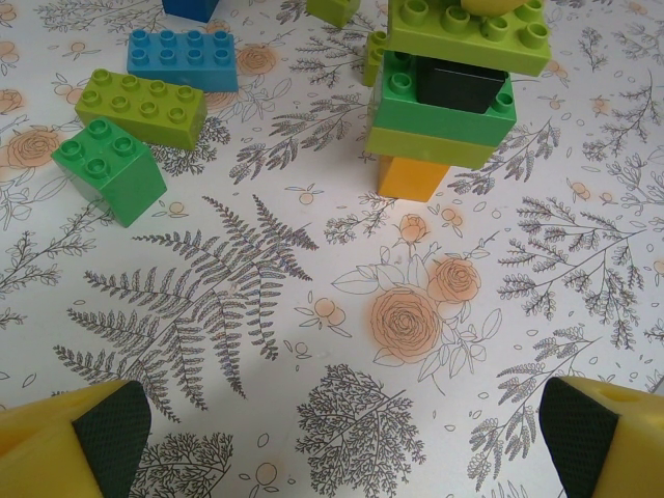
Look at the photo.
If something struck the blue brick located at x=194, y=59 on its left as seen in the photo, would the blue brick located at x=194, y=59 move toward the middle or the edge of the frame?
The middle
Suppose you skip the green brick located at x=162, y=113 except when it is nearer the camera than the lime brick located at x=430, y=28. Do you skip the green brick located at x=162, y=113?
Yes
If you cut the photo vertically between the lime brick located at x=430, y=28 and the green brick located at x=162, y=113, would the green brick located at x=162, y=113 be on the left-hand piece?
Yes
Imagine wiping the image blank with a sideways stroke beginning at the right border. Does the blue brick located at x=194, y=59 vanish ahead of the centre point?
No
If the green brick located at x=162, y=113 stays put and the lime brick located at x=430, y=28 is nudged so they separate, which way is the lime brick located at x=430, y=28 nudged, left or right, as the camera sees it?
Right
